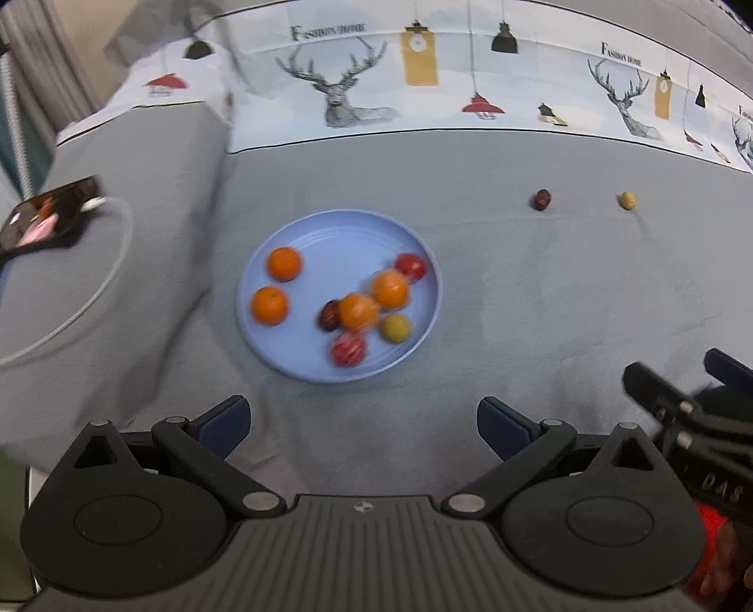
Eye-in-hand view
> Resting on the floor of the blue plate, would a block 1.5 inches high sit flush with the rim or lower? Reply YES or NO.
NO
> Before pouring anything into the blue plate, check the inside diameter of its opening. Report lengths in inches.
around 7.3 inches
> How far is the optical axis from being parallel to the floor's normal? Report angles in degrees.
around 30°
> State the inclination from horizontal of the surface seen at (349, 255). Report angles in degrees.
around 4°
